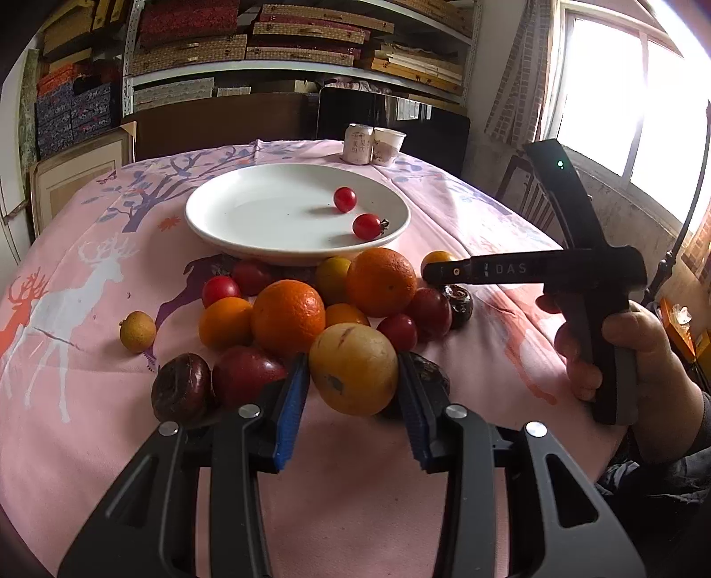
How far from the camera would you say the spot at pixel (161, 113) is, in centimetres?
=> 78.4
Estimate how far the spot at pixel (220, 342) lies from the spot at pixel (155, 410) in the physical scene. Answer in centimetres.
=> 5.8
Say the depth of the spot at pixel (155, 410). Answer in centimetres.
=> 10.8
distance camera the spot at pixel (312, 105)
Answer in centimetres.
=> 108.0
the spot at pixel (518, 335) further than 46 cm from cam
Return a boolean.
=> False
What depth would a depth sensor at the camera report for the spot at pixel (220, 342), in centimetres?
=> 14.8
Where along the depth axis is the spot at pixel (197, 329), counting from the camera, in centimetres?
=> 17.7
